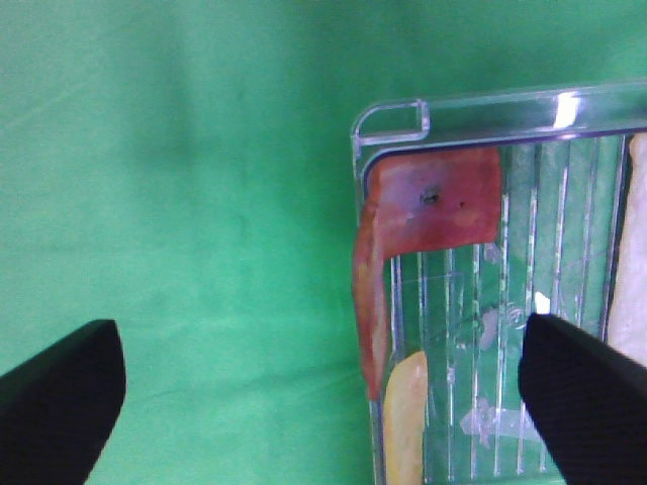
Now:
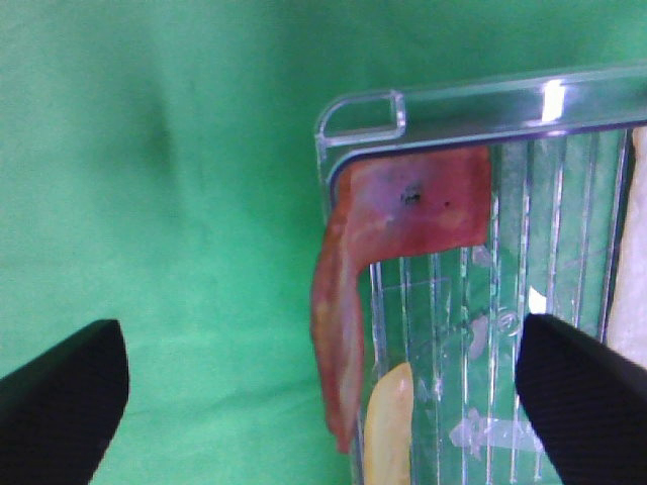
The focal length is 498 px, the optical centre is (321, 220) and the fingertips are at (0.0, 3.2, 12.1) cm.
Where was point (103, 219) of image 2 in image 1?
[154, 211]
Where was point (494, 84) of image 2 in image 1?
[508, 95]
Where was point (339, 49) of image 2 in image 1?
[370, 63]
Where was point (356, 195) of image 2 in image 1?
[381, 193]
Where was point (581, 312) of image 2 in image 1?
[584, 310]
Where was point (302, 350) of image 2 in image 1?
[327, 336]
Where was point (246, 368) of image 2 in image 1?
[274, 351]
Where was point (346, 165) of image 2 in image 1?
[377, 161]
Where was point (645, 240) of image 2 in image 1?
[642, 241]
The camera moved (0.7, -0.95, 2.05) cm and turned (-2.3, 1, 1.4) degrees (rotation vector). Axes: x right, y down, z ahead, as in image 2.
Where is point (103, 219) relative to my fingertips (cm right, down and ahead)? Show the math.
In image 1: (154, 211)
Lens distortion: small
Without the rotation = (154, 211) rotated by (2.3, -1, -1.4) degrees = (144, 195)
Shift in x = 144 − 103 = 41 px
Pixels from centre = 144 − 321 = -177 px
Depth = (focal length × move right − pixels from centre × move ahead) / shift = (498 × 0.7 − (-177) × 2.05) / 41 = (348.6 − (-362.85)) / 41 = 711.45 / 41 = 17.4 cm
Right of the camera = (x − centre x) × depth / focal length = (103 − 321) × 17.4 / 498 = -7.6 cm
Down from the camera = (y − centre y) × depth / focal length = (219 − 220) × 17.4 / 498 = 0.0 cm
From the fingertips = (right, down, depth) − fingertips = (-7.6, 0.0, 17.4) − (0.0, 3.2, 12.1) = (-7.6, -3.2, 5.3) cm
Would closing now pinch that exact spot? no
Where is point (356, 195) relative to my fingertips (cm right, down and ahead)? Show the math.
In image 1: (381, 193)
Lens distortion: small
Without the rotation = (381, 193) rotated by (2.3, -1, -1.4) degrees = (371, 172)
Shift in y = 172 − 195 = -23 px
Pixels from centre = 172 − 220 = -48 px
Depth = (focal length × move down − pixels from centre × move ahead) / shift = (498 × (-0.95) − (-48) × 2.05) / (-23) = (-473.1 − (-98.4)) / (-23) = -374.7 / (-23) = 16.3 cm
Right of the camera = (x − centre x) × depth / focal length = (356 − 321) × 16.3 / 498 = 1.1 cm
Down from the camera = (y − centre y) × depth / focal length = (195 − 220) × 16.3 / 498 = -0.8 cm
From the fingertips = (right, down, depth) − fingertips = (1.1, -0.8, 16.3) − (0.0, 3.2, 12.1) = (1.1, -4.0, 4.2) cm
Would closing now pinch that exact spot? no
